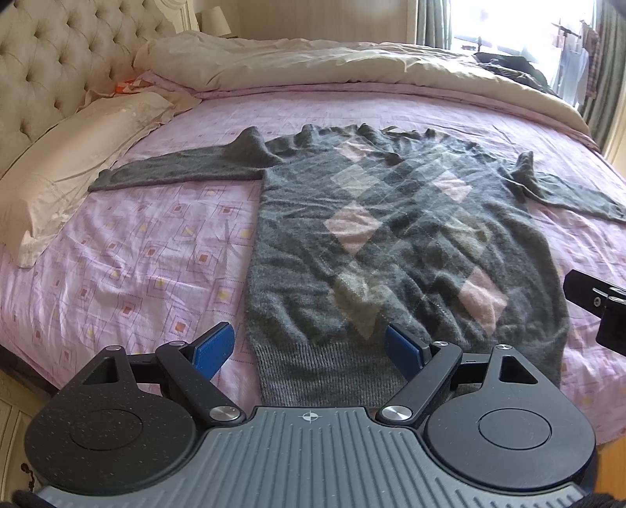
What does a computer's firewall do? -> A firewall monitors network traffic and blocks connections that are not allowed.
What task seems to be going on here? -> Folding a piece of clothing
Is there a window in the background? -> Yes, there is a bright window in the background.
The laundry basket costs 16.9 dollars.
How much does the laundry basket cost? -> 16.9 dollars
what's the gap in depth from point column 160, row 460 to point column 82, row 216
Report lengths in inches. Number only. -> 14.1
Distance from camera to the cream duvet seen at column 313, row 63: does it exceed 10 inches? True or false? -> true
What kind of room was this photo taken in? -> It was taken in a bedroom.
